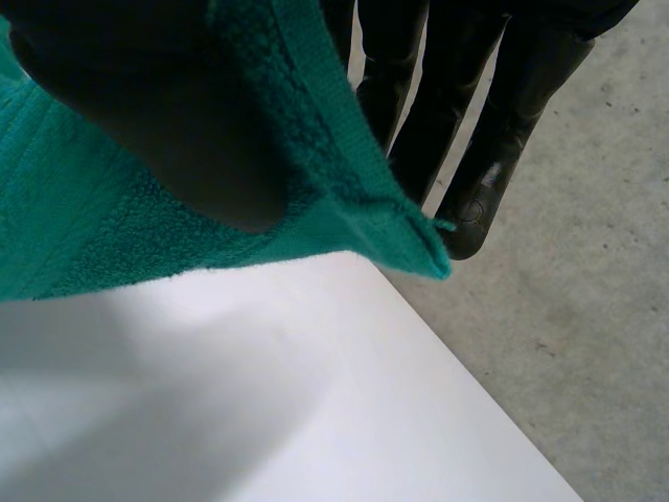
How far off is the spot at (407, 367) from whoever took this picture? 52.3 cm
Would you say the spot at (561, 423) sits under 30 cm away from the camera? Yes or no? No
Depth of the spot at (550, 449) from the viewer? 59.9 cm
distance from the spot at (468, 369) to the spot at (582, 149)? 35.8 cm
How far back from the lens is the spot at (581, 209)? 56.1 cm
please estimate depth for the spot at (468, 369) 63.8 cm
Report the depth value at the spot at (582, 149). 55.5 cm
